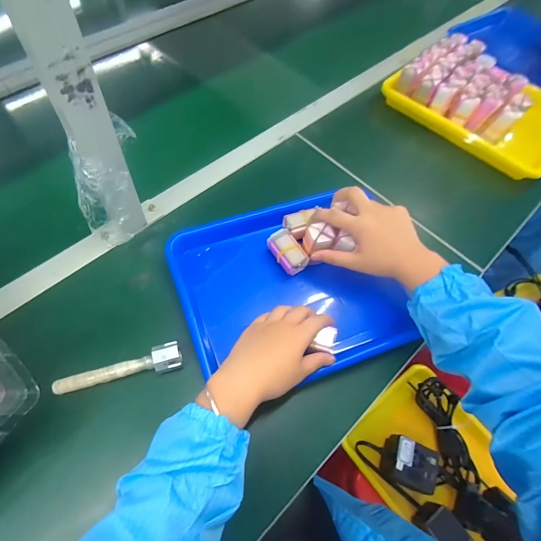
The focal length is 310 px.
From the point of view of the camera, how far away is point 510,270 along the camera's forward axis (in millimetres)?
860

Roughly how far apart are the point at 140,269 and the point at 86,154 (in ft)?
0.548

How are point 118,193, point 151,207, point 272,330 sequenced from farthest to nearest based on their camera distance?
point 151,207, point 118,193, point 272,330

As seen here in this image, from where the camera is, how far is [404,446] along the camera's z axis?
22.50 inches

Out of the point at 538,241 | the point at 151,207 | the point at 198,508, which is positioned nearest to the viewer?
the point at 198,508

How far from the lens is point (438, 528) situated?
0.521 metres

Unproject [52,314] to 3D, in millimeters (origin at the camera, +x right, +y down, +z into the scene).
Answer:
(-283, 57, 371)

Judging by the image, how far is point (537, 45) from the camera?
80.6 cm

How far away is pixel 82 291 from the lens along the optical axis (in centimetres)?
40.4

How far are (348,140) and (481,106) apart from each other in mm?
231

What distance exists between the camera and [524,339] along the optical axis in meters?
0.328

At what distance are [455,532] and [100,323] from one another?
0.653 meters

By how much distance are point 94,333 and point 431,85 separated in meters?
0.700

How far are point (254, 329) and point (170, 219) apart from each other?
0.240 meters

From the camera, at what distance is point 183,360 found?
38.7 centimetres

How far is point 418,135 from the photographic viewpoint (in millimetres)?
666

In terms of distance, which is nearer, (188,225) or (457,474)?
(188,225)

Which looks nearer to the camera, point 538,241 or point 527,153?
point 527,153

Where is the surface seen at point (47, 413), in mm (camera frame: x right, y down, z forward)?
(-258, 165, 325)

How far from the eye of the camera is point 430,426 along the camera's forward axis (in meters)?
0.634

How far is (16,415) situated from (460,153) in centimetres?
80.0

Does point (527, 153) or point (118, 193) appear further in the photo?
point (527, 153)

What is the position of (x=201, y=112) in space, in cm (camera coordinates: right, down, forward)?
(-13.5, -30.0, 59.5)
